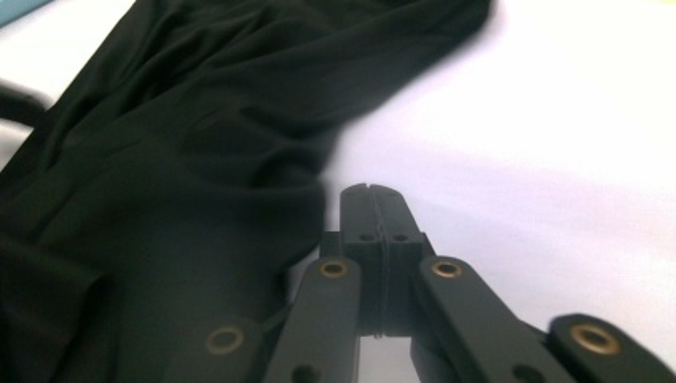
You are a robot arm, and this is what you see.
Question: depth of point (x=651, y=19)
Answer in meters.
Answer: 0.224 meters

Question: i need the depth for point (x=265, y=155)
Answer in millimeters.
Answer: 172 millimeters

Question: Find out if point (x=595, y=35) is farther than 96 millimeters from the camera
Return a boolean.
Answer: true

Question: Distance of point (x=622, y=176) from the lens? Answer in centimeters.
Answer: 15.9 centimeters

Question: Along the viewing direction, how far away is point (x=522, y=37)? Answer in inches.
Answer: 9.1 inches

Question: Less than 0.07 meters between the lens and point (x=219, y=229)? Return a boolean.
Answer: false

